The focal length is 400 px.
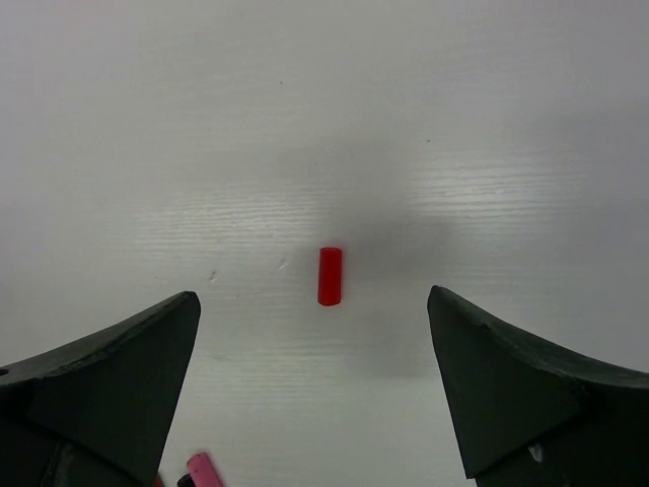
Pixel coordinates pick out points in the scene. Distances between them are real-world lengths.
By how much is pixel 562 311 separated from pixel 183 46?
0.25 metres

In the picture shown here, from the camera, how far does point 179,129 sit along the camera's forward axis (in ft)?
0.74

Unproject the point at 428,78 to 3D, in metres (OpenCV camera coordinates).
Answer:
(0.052, -0.085, 0.203)

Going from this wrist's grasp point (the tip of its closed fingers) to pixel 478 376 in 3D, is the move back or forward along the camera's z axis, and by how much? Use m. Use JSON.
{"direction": "back", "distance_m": 0.048}

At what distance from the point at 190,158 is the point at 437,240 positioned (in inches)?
5.70

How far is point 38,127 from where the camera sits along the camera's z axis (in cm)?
23.9

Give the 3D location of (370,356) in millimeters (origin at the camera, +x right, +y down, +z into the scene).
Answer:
(25, 62, 224)

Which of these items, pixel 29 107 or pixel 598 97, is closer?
pixel 598 97

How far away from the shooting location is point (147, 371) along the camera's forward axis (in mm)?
107

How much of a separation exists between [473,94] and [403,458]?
0.20 m

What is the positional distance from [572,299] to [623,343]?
34 millimetres

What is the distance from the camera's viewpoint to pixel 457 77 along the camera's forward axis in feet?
0.66

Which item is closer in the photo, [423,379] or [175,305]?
[175,305]

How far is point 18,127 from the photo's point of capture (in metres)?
0.24

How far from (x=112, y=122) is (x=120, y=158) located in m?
0.02

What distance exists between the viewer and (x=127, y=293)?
0.24m

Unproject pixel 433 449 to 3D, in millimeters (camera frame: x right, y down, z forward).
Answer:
(61, 115, 225)

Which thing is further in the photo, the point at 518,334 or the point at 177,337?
the point at 177,337

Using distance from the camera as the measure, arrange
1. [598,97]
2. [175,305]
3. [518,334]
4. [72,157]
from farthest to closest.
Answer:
[72,157] > [598,97] > [175,305] > [518,334]

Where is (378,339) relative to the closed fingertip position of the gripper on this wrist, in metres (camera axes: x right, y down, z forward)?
(0.034, 0.032, 0.073)

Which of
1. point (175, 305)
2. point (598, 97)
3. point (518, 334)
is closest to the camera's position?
point (518, 334)

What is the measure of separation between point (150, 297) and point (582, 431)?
0.23 metres

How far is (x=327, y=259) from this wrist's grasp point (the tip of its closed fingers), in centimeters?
6.7

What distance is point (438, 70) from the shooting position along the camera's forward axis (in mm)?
202

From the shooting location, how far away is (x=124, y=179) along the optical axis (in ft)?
0.77

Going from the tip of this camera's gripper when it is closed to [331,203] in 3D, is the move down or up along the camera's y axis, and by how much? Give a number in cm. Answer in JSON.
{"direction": "up", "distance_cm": 4.2}

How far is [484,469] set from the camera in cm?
9.8
